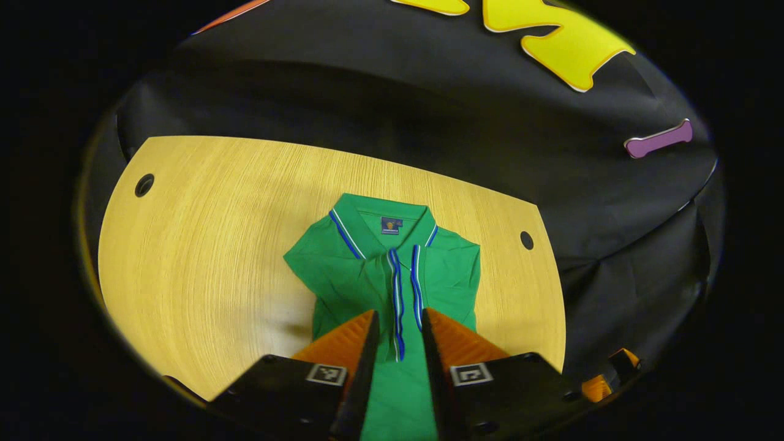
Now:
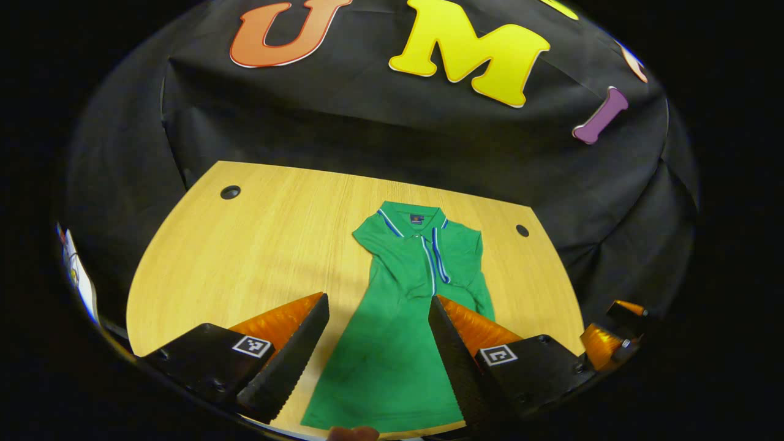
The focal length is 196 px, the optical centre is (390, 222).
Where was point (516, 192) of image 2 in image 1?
[526, 186]
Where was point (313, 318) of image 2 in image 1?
on the gripper
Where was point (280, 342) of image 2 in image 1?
on the gripper
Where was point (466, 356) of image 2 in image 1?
on the gripper
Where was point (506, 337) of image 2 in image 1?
on the gripper
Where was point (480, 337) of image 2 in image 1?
on the gripper
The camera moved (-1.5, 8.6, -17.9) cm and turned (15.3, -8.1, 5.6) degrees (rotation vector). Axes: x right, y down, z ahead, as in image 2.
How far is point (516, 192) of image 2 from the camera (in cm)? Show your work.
Same point in image 1: (526, 186)
Lens distortion: too large to triangulate
Depth ≈ 55.1 cm
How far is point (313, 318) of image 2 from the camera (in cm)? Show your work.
Same point in image 1: it moves with the camera, so can't triangulate
Depth ≈ 10.0 cm
